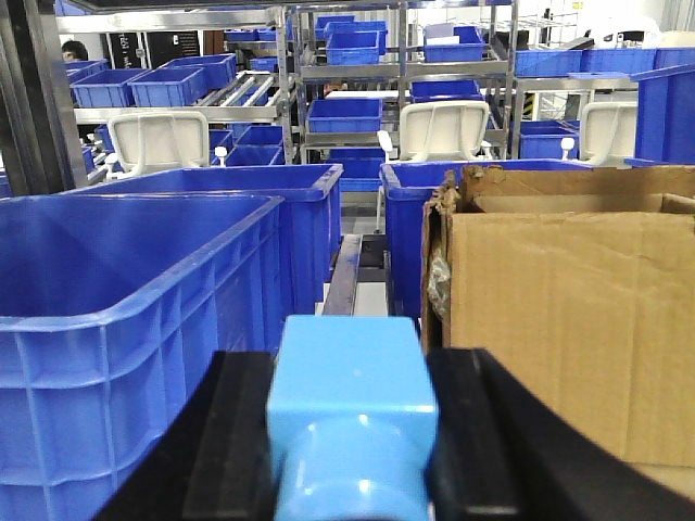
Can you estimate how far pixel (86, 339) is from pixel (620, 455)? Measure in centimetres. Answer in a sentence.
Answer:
The direct distance between pixel (620, 455) and pixel (86, 339) works out to 31.2cm.
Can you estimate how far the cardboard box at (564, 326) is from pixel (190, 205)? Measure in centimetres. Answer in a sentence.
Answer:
The direct distance between pixel (190, 205) and the cardboard box at (564, 326) works out to 43.9cm.
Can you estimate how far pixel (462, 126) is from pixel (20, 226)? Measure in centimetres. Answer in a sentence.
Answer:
The direct distance between pixel (20, 226) and pixel (462, 126) works out to 185.4cm.
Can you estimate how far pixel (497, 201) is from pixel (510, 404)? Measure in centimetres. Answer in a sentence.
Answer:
The direct distance between pixel (510, 404) and pixel (497, 201) works out to 52.2cm.
